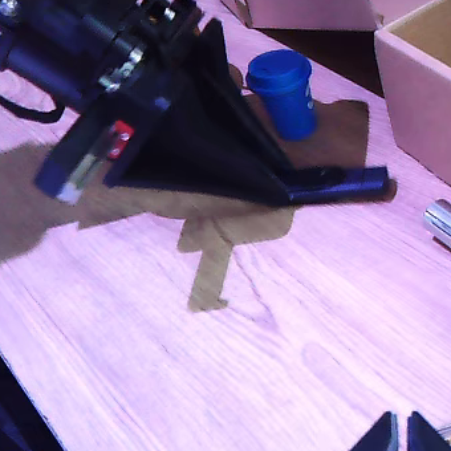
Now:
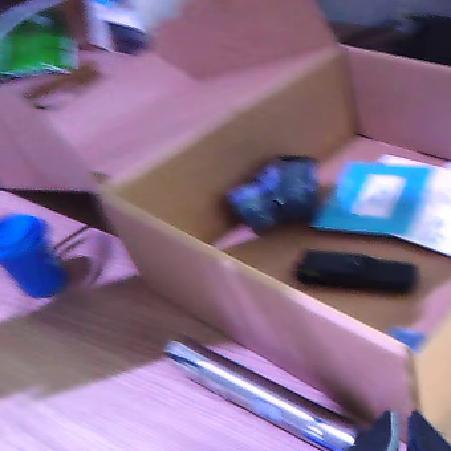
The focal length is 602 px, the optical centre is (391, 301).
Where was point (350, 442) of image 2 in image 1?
out of view
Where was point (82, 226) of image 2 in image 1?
[332, 74]
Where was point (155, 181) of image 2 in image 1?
[430, 24]
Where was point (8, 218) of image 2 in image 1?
[275, 53]
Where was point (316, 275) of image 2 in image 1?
out of view
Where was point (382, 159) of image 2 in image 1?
out of view
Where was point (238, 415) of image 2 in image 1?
out of view
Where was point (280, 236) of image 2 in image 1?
out of view
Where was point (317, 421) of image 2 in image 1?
out of view
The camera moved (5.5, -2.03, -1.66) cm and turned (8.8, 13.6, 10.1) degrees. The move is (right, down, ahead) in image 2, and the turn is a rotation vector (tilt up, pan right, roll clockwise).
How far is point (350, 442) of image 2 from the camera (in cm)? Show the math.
In image 1: out of view, so can't triangulate
Estimated depth ≈ 25.5 cm
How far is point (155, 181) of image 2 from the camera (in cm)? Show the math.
In image 1: (430, 24)
Lens distortion: small
Corrected for the turn = (430, 24) rotated by (-8.8, -13.6, -10.1) degrees = (248, 135)
Disparity in x = 248 - 155 = 93 px
Pixels from centre = 248 - 391 = -143 px
Depth = (focal length · move right - pixels from centre · move ahead) / disparity = (602 · 5.5 - (-143) · (-1.66)) / 93 = (3311 - 237.38) / 93 = 3073.62 / 93 = 33.0 cm
